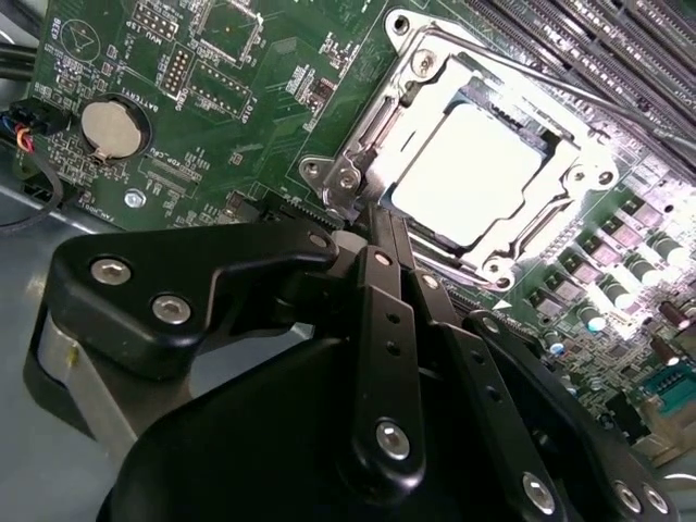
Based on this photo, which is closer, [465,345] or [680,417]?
[465,345]

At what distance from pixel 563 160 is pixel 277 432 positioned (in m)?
0.136

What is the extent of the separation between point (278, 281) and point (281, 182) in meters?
0.068

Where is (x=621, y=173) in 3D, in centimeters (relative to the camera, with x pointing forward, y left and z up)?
(15.9, -10.3, 3.2)

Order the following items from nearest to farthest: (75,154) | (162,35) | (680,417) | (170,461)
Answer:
(170,461) → (162,35) → (75,154) → (680,417)

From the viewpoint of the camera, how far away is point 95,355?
0.069 meters

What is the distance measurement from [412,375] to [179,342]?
0.040 m

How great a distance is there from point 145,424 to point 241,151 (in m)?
0.112

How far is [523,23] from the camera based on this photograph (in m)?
0.132

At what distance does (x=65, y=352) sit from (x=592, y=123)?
165mm

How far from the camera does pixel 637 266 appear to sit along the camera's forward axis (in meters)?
0.176

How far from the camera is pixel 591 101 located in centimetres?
14.5

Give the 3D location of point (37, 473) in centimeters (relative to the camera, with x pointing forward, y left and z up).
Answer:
(22.6, 16.4, -11.4)

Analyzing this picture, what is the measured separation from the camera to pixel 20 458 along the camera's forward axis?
22.6 cm

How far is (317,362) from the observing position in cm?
8.1

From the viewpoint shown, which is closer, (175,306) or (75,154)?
(175,306)

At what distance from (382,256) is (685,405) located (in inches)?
7.35

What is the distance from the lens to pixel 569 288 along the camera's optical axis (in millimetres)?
178

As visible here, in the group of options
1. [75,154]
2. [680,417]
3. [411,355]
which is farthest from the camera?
[680,417]

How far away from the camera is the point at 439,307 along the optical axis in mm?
113

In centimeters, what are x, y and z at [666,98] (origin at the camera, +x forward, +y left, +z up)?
(14.3, -10.7, 5.4)

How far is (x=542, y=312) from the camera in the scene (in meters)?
0.183

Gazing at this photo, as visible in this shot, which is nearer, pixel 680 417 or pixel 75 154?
pixel 75 154
